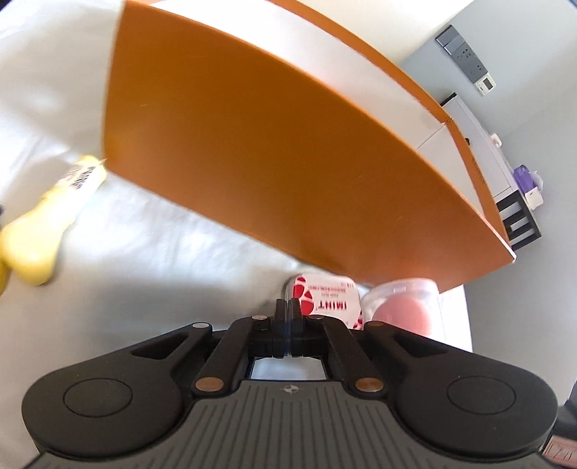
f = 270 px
Question: I want to know how far the tin at column 326, row 300 is from the camera.
Options: 18 cm | 34 cm
Answer: 18 cm

Question: Give me the range from the camera to pixel column 159, row 355.
Options: 12 cm | 8 cm
Answer: 8 cm

Question: Let me know the depth of pixel column 137, row 202.
Options: 150 cm | 16 cm | 71 cm | 34 cm
Answer: 16 cm

Question: How far into the scene is pixel column 341, row 142, counting from the camera?
Options: 5 cm | 12 cm | 7 cm | 19 cm
Answer: 12 cm

Question: Is it pixel column 493, row 399 or pixel column 205, row 38 that's farther from the camera?
Options: pixel column 493, row 399 | pixel column 205, row 38
Answer: pixel column 205, row 38

Question: In this image, is pixel column 320, row 73 over 40 cm away from the camera?
Options: Yes | No
Answer: No

Question: What depth does the camera see pixel column 132, row 82 at?
Options: 10 cm | 5 cm | 22 cm
Answer: 10 cm

